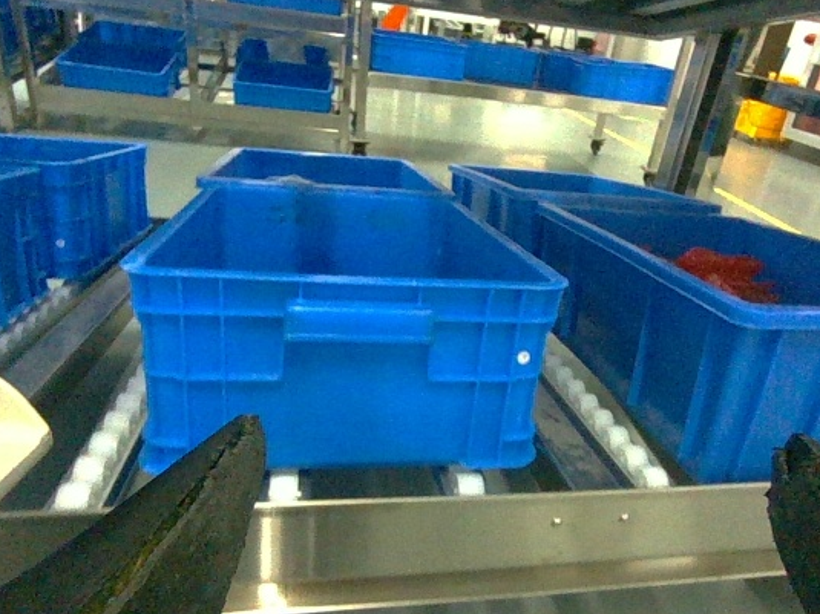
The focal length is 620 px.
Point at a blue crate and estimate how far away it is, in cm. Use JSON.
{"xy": [371, 320], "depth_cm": 42.7}
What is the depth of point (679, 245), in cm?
95.8
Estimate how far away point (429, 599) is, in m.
0.47
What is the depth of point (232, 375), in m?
0.44
